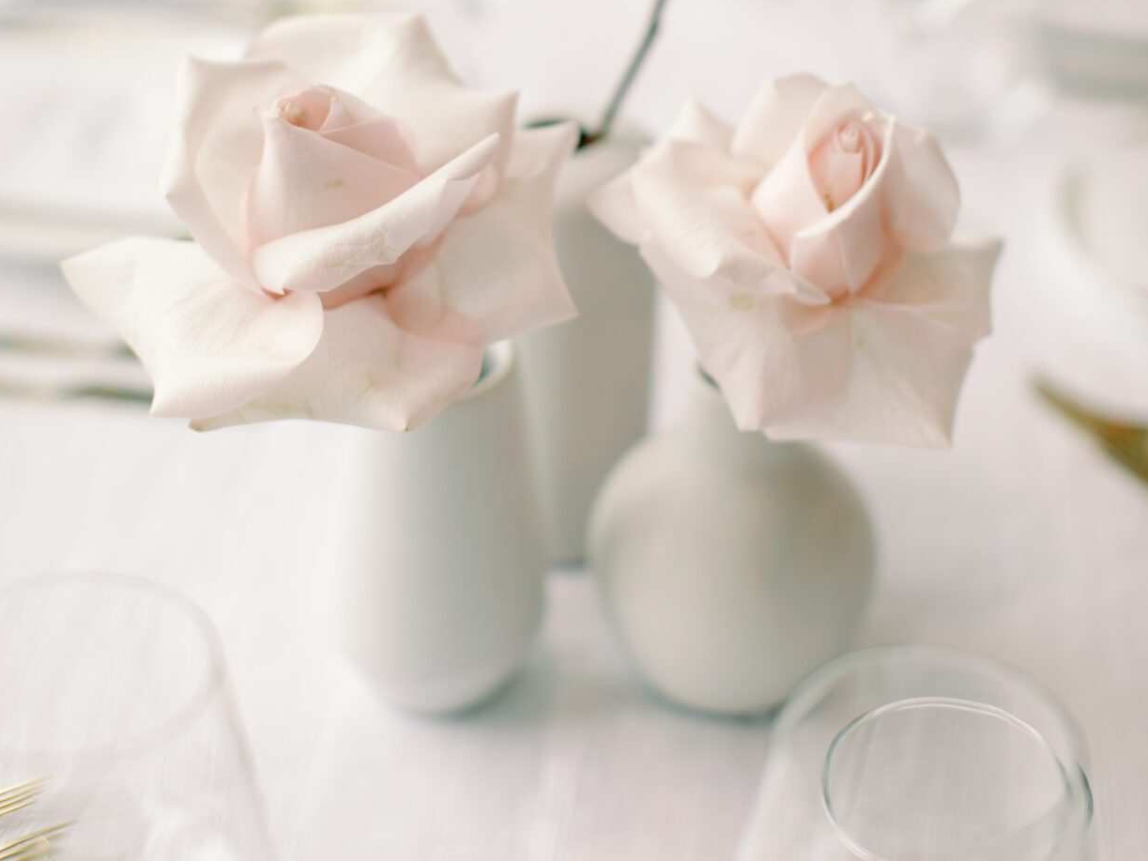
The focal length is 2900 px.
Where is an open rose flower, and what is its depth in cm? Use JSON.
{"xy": [337, 232], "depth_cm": 82.6}
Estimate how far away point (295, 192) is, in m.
0.837
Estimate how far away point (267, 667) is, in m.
1.007
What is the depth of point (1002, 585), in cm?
104.6
